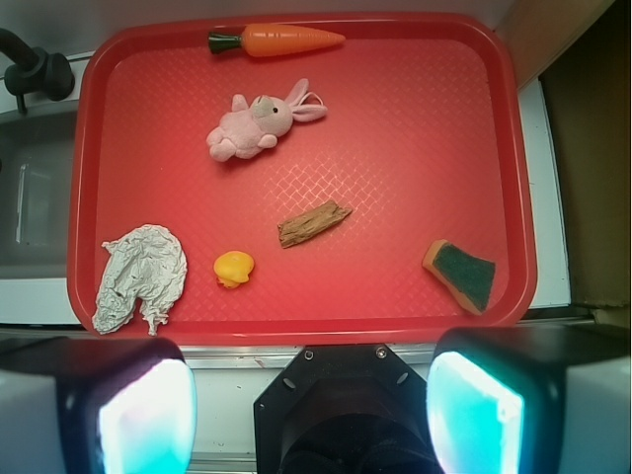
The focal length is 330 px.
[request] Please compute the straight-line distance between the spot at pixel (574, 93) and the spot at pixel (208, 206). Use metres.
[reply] approx 0.354 metres
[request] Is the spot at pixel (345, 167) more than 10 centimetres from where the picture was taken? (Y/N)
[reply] Y
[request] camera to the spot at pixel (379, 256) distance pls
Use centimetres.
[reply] About 29.2 centimetres.
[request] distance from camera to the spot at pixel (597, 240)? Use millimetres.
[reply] Maybe 264 millimetres.
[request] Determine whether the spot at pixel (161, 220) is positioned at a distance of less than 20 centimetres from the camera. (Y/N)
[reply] N
